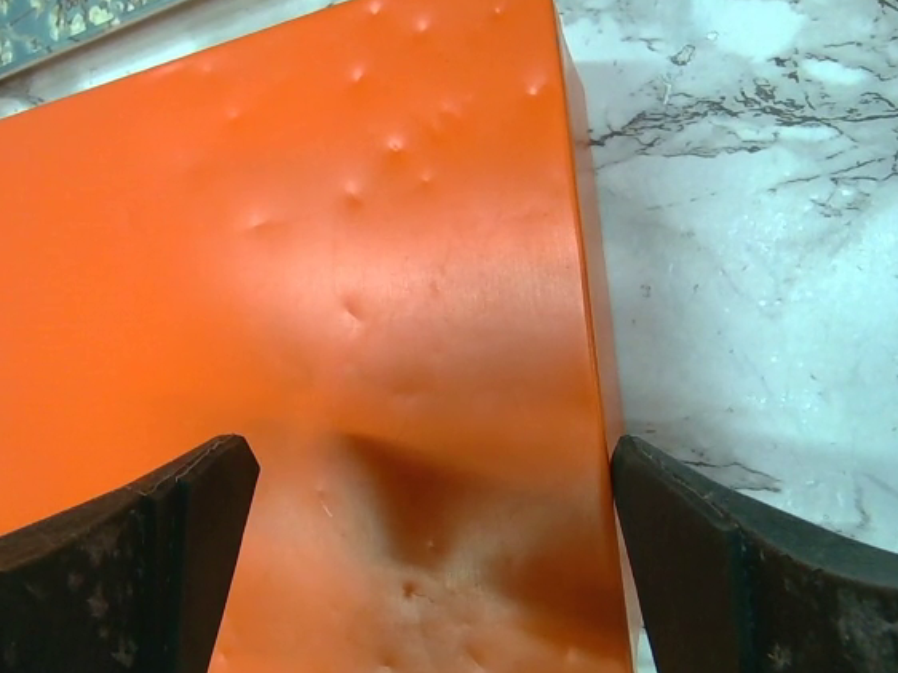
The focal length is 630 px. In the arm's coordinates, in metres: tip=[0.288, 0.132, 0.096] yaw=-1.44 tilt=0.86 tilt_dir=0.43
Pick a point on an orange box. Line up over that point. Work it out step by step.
Orange box: pixel (310, 237)
Where the gripper would land: (436, 448)
Offset right in the image ≈ -0.035 m
Offset up in the image ≈ 0.054 m
Image right, in the arm's axes = (cos(yaw), sin(yaw)) = (cos(-1.44), sin(-1.44)) = (0.130, -0.991)
Image up, in the arm's axes = (-sin(yaw), cos(yaw)) = (0.991, 0.130)
Move = offset right × image right + offset up × image up = -0.035 × (0.130, -0.991) + 0.054 × (0.991, 0.130) = (0.049, 0.042) m
Target = tip + move = (0.288, 0.132) + (0.049, 0.042) = (0.337, 0.174) m
Length of the move = √(0.049² + 0.042²) = 0.065 m
Lined up to begin with (within 0.02 m)? 0.065 ≥ 0.02, so no
